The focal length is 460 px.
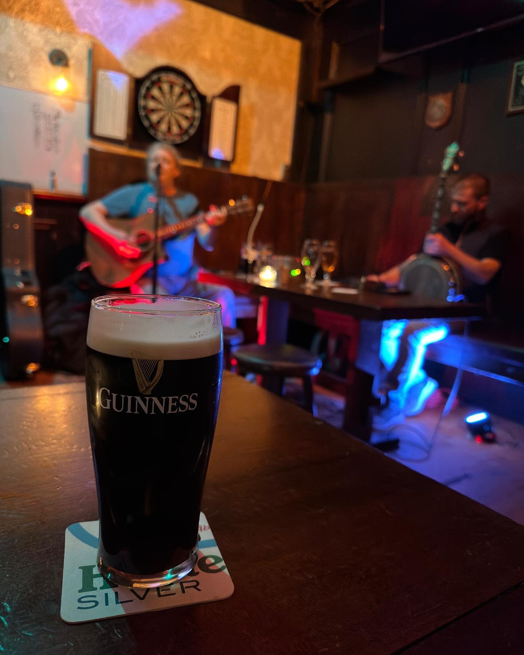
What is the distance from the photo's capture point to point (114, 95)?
127 inches

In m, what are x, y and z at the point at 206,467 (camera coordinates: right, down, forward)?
(-0.05, 0.11, 0.38)

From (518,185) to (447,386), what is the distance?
85 centimetres

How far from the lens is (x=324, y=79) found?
8.15 ft

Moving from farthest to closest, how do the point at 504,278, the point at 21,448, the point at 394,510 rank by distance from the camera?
the point at 504,278
the point at 21,448
the point at 394,510

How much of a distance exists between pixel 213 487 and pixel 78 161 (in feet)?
10.9

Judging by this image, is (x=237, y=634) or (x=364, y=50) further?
(x=364, y=50)

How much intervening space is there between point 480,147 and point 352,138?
193 centimetres

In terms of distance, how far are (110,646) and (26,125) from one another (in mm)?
3456

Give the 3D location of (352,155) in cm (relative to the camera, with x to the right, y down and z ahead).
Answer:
(71, -136, 362)

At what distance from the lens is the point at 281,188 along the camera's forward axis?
3965 millimetres

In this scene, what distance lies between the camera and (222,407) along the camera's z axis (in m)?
0.70

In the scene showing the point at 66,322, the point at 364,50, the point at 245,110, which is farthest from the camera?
the point at 245,110

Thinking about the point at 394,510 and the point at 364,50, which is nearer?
the point at 394,510

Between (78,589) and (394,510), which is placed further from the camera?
(394,510)

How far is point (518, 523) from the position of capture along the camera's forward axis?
44cm

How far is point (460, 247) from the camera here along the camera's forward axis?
241 centimetres

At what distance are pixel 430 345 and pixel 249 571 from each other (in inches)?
78.3

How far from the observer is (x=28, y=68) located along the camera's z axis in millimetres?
2912

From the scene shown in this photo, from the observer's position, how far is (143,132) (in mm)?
3400

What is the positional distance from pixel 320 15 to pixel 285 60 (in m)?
2.38

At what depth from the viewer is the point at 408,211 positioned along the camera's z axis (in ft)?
10.2

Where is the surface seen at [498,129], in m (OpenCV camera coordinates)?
(0.68, -0.57, 1.32)
